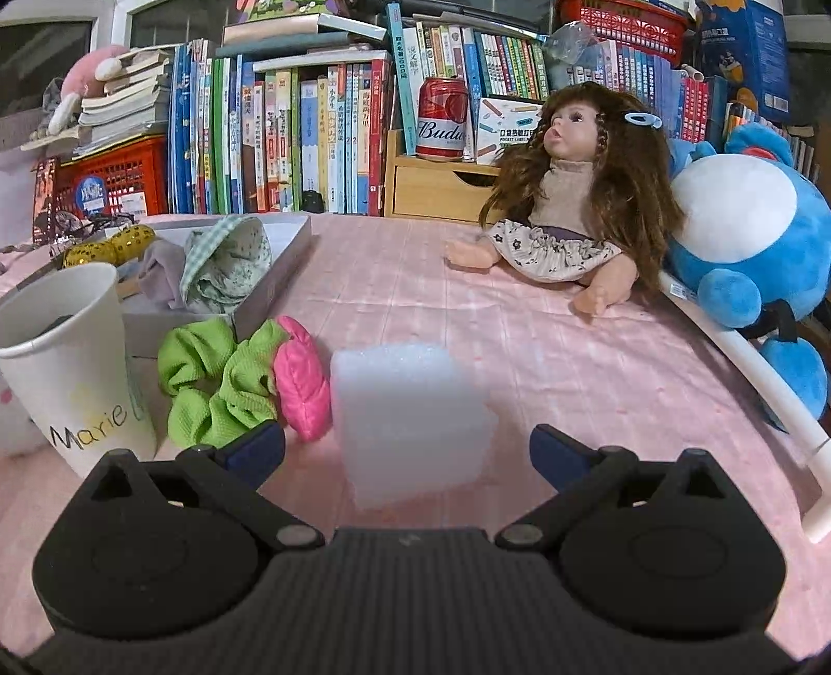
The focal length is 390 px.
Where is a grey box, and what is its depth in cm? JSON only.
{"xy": [276, 270], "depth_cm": 28.6}
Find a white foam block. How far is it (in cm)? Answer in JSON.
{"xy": [408, 421], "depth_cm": 13.7}
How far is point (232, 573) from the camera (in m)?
0.044
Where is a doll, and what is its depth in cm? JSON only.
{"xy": [572, 208], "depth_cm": 34.2}
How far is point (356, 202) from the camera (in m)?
0.566
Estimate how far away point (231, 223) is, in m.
0.240
